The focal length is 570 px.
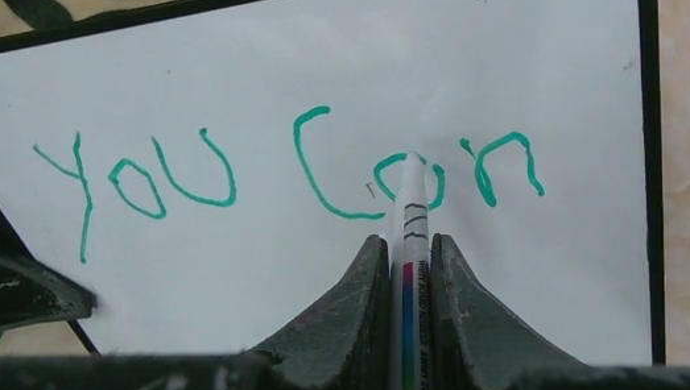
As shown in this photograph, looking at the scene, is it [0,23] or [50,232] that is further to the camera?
[0,23]

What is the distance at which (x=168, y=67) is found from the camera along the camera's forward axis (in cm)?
22.4

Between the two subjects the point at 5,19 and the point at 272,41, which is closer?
the point at 272,41

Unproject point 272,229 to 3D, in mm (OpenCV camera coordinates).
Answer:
(-30, 15, 255)

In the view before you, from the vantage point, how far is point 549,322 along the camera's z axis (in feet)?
0.797

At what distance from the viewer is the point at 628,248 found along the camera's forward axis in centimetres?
21.0

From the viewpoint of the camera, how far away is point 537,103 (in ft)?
0.619

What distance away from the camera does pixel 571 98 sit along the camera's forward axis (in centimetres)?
18.4

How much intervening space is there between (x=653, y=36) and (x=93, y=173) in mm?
231

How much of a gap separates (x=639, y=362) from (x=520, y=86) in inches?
5.71

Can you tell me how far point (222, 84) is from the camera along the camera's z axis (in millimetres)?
221

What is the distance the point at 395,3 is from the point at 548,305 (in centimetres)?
14.1

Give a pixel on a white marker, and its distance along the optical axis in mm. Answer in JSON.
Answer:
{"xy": [412, 245], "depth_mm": 133}

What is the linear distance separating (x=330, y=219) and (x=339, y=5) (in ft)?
0.293

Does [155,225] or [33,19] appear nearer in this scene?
[155,225]

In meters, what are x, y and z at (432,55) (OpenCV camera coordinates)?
(0.030, -0.048, 0.191)

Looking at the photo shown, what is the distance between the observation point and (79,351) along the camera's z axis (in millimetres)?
403

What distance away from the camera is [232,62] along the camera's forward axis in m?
0.215
